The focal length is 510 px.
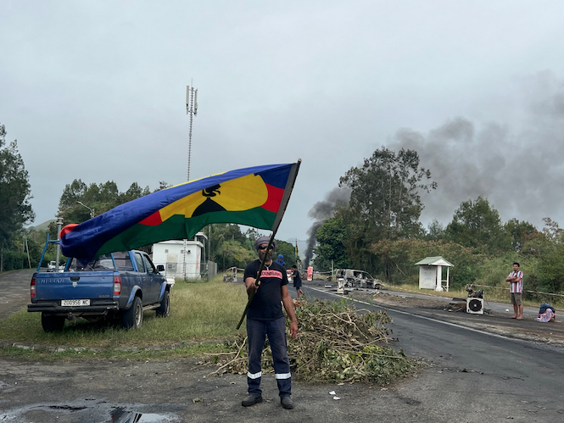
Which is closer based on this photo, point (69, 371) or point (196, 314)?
point (69, 371)

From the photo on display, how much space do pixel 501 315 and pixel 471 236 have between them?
60061 mm

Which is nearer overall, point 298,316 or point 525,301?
point 298,316

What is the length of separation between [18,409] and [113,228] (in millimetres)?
2585

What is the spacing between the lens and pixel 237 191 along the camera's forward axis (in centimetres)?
709

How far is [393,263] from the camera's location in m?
61.8

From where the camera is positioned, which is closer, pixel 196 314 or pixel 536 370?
pixel 536 370

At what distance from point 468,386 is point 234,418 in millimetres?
3363

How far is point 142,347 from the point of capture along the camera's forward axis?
9.60 metres

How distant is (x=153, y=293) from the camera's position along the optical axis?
13427 millimetres

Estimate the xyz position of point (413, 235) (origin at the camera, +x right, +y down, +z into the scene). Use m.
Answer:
(17.21, 3.11, 66.89)

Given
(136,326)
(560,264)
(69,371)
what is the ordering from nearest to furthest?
(69,371), (136,326), (560,264)

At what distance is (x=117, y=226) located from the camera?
23.7ft

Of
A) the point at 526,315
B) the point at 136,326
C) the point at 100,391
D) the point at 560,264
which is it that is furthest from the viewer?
the point at 560,264

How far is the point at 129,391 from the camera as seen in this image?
6.52 m

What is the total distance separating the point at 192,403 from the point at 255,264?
69.8 inches

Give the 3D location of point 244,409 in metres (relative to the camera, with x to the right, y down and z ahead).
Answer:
(-0.42, 2.20, 5.69)

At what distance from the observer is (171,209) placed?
23.6 ft

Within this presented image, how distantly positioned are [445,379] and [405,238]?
57916 mm

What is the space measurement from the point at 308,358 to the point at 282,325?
1902 millimetres

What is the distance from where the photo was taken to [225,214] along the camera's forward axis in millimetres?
7339

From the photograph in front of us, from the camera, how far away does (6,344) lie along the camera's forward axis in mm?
9769

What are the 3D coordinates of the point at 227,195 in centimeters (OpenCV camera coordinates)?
(-76, -23, 714)
